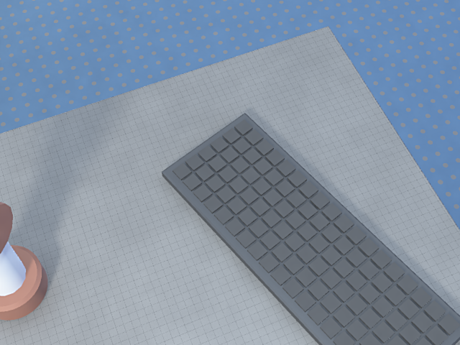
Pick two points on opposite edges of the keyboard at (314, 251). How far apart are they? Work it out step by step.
True size ≈ 13.1 cm
Edges: (273, 295), (351, 213)
Size in the image = √((351 - 273)² + (295 - 213)²) = 113 px
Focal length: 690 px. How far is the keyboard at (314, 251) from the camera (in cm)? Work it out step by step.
Depth = focal length · true size / size in the image = 690 · 13.1 / 113 = 80.0 cm
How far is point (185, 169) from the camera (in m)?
0.81
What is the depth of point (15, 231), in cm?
78.8
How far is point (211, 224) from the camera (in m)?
0.78
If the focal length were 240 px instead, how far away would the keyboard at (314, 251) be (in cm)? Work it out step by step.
Depth = focal length · true size / size in the image = 240 · 13.1 / 113 = 27.8 cm
